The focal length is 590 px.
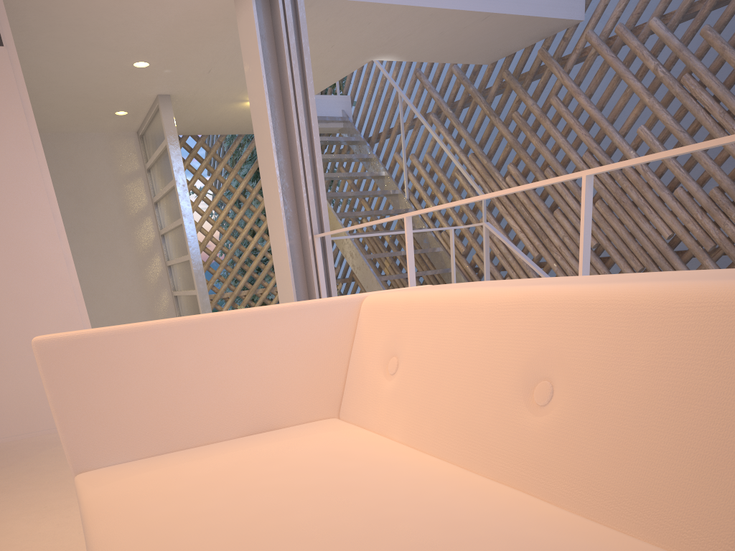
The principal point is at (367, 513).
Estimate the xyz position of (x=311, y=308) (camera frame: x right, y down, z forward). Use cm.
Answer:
(-7, -25, 72)

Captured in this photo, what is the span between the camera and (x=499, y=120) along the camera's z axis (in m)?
2.70

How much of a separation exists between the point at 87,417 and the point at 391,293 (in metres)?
0.37

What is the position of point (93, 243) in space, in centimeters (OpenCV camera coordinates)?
(-151, -149, 326)

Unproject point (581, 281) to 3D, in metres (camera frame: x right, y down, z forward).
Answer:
(0.17, -0.19, 0.48)

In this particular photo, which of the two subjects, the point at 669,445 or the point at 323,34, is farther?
the point at 323,34

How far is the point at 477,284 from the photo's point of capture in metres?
0.62

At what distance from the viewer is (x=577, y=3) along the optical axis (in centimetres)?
225

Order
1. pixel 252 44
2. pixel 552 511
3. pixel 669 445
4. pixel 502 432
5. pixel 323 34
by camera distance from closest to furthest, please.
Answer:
pixel 669 445 < pixel 552 511 < pixel 502 432 < pixel 252 44 < pixel 323 34

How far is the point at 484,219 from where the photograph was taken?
289 centimetres

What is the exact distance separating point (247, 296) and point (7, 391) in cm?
238

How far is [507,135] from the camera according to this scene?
105 inches

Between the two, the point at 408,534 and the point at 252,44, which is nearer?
the point at 408,534

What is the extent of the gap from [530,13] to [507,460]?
8.24ft

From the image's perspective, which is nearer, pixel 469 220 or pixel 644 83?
pixel 469 220

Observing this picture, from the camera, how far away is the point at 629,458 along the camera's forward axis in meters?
0.39

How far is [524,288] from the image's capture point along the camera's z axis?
50 cm

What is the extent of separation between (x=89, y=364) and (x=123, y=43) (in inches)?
82.4

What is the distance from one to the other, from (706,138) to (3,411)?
8.24 ft

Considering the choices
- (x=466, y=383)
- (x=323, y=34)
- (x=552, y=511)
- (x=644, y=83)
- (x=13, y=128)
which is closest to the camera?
(x=552, y=511)

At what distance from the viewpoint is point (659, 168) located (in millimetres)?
2238

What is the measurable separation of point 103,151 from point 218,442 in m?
3.29

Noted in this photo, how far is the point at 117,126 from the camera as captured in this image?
3.04 m
